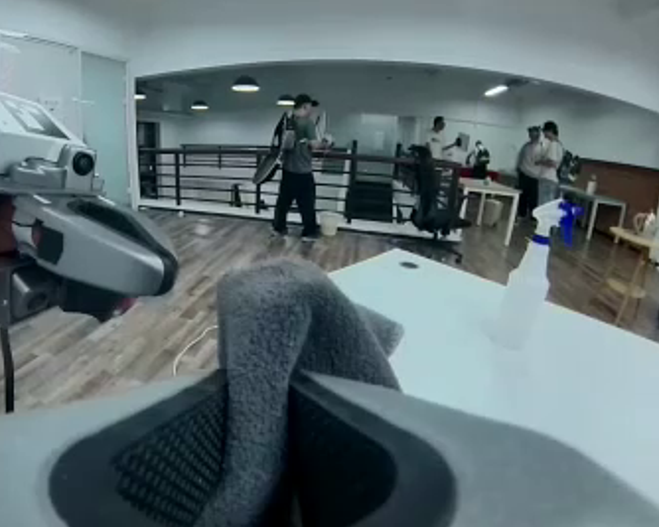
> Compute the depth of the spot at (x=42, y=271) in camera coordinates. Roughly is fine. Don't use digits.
fifteen centimetres
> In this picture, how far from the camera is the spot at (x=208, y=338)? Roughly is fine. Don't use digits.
one hundred fifty-nine centimetres
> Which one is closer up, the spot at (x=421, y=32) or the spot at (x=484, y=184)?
the spot at (x=421, y=32)
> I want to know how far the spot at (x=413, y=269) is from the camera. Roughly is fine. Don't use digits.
ninety-three centimetres
